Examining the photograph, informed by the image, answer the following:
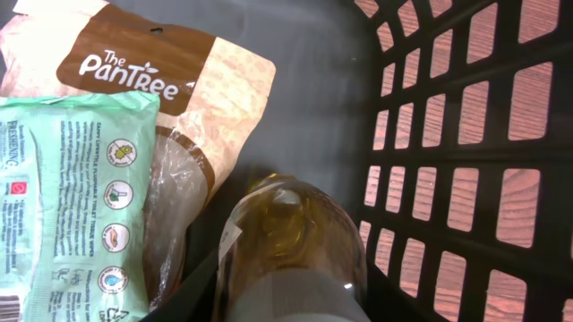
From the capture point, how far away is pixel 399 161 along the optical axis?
0.540 feet

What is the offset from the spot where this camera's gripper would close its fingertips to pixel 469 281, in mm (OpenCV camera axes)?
(71, 13, 16)

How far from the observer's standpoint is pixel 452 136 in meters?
0.13

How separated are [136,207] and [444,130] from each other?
0.15 m

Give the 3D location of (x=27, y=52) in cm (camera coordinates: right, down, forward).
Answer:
(-13.8, -5.8, 15.3)

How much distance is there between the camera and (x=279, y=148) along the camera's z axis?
0.638 ft

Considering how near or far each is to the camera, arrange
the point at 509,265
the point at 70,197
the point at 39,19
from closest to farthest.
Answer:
the point at 509,265
the point at 70,197
the point at 39,19

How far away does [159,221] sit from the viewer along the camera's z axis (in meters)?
0.15

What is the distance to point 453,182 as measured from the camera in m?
0.13

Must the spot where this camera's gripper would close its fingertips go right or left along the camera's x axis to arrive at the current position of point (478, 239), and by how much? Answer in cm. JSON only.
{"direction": "right", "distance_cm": 7.5}

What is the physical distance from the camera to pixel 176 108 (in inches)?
6.23

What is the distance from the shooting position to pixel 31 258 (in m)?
0.13

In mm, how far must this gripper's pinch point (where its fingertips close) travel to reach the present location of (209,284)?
26

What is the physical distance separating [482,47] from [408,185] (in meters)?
0.07

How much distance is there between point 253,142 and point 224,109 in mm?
30

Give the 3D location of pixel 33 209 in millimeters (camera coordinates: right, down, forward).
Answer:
(-113, 21, 128)

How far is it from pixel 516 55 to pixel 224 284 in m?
0.13

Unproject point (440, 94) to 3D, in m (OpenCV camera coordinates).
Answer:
(0.076, -0.034, 0.145)

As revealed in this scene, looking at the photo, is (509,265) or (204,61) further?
(204,61)

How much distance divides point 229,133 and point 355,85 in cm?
9.4

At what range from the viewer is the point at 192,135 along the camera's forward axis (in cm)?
16.1

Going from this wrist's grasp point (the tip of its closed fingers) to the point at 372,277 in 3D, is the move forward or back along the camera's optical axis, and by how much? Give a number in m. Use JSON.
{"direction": "back", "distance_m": 0.021}

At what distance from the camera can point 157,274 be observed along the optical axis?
15.0 centimetres

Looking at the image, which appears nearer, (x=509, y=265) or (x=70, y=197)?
(x=509, y=265)

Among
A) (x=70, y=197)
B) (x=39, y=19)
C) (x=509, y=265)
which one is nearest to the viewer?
(x=509, y=265)

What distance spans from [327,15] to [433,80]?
0.09m

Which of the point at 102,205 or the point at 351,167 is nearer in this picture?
the point at 102,205
